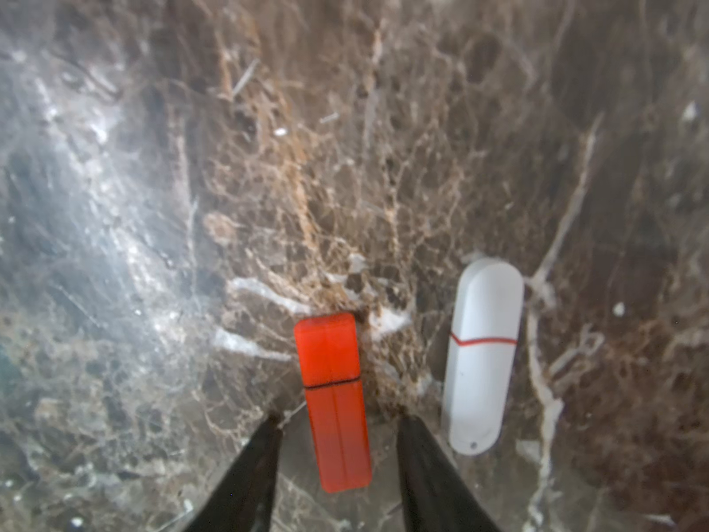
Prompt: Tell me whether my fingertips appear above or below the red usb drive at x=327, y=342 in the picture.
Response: Below

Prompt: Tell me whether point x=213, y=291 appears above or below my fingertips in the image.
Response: Above

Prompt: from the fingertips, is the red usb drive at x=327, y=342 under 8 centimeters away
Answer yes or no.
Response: Yes

